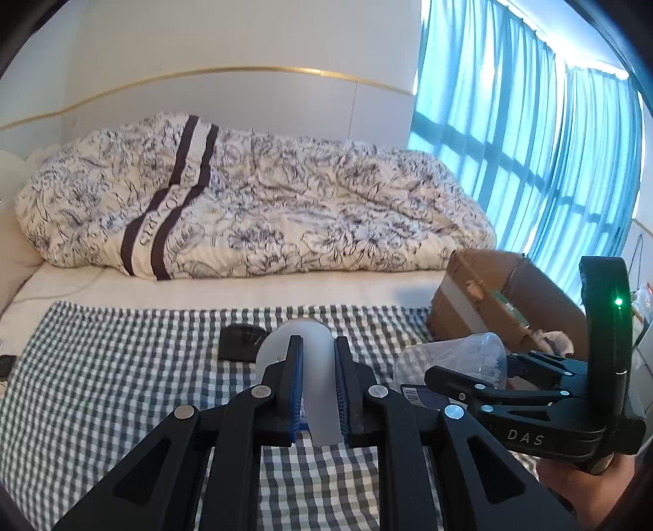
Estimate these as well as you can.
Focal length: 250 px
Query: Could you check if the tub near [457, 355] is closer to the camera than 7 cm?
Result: No.
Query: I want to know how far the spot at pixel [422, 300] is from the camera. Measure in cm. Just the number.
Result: 49.1
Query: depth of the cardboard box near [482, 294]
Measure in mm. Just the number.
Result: 278
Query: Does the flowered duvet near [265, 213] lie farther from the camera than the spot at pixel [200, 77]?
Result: No.
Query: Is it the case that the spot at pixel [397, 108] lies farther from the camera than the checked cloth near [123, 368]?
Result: Yes.
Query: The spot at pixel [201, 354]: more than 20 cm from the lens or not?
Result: Yes.
